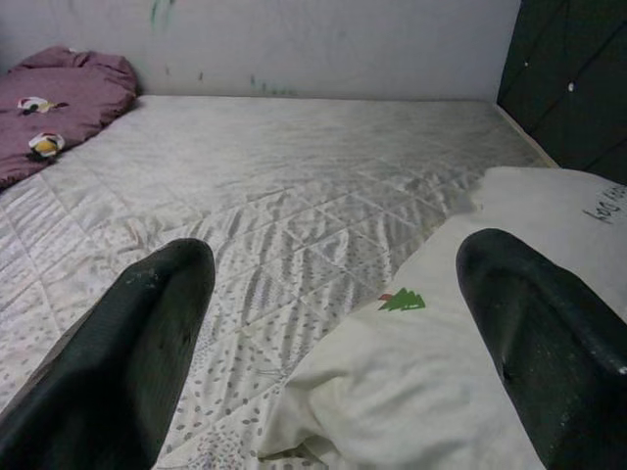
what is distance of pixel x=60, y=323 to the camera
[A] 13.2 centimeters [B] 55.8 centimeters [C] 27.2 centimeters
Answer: [B]
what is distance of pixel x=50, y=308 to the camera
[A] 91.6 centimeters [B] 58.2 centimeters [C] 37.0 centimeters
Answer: [B]
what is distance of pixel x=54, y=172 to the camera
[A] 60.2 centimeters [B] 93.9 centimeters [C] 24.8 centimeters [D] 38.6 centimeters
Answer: [B]
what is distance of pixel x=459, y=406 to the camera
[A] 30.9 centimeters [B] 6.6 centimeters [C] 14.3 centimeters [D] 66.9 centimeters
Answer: [A]
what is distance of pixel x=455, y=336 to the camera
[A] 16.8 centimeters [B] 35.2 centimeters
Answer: [B]
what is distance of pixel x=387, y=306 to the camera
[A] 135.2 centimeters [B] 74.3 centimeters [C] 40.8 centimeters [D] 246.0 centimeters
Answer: [C]
